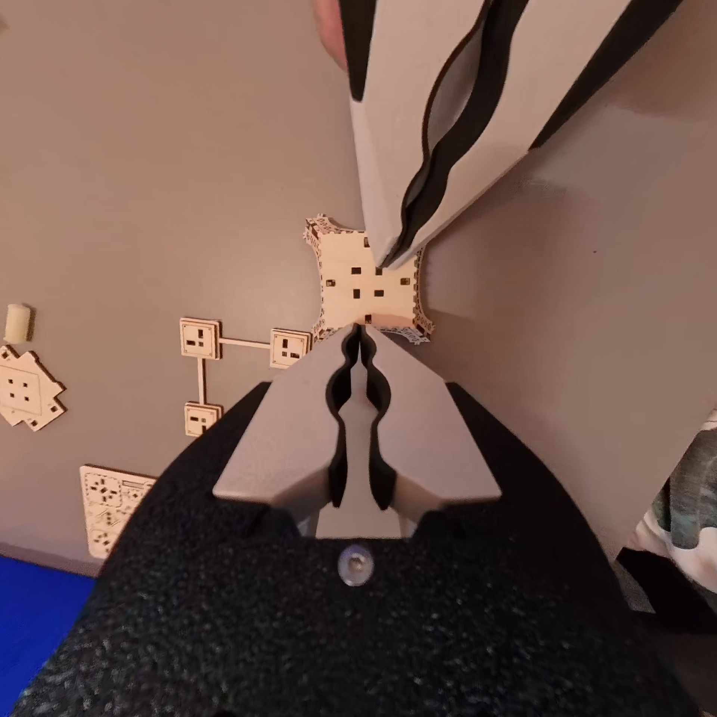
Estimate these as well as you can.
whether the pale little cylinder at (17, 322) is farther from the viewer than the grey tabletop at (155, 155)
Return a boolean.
true
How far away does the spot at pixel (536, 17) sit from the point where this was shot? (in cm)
7.3 centimeters
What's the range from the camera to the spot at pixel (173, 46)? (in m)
0.154 meters
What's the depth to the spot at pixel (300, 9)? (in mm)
145 millimeters
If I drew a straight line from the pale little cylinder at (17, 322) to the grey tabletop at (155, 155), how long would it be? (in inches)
5.6 inches
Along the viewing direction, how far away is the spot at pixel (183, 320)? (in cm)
18.8 centimeters
